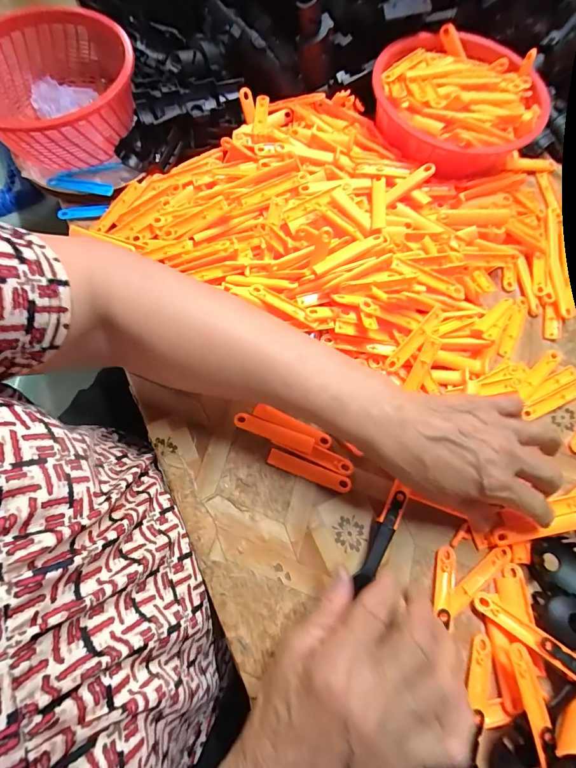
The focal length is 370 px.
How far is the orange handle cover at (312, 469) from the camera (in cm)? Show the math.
Edge pixels: (268, 455), (351, 489)
Real span ≈ 7.9 cm
Span in the image = √((351 - 268)² + (489 - 455)²) = 90 px
Distance = focal length × real span / span in the image = 370 × 7.9 / 90 = 32.5 cm
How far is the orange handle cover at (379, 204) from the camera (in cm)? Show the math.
Edge pixels: (378, 179), (378, 231)
Real span ≈ 5.2 cm
Span in the image = 231 - 179 = 52 px
Distance = focal length × real span / span in the image = 370 × 5.2 / 52 = 37.0 cm
